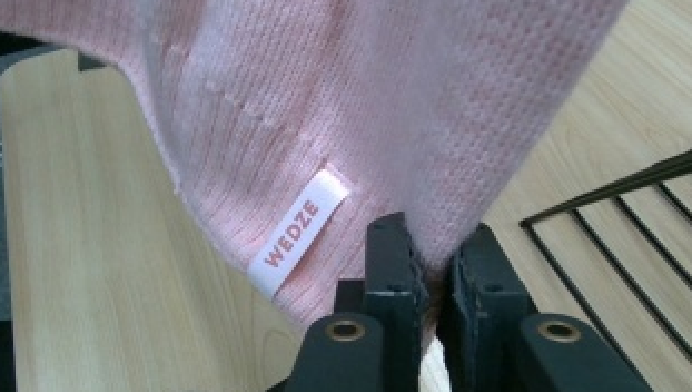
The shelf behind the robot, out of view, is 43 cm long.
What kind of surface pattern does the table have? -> A light wood grain.
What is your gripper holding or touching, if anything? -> My gripper is pinching a pink knitted item between its black jaws.
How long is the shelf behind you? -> 43 cm.
Estimate the distance from the camera to the spot located at (359, 65). (in mm) No need to be exact. Number only. -> 119
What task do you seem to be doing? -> I seem to be picking up or moving a piece of knitwear over a table.
Estimate the distance from the camera to the spot at (127, 381). (in mm) No need to be exact. Number only. -> 250
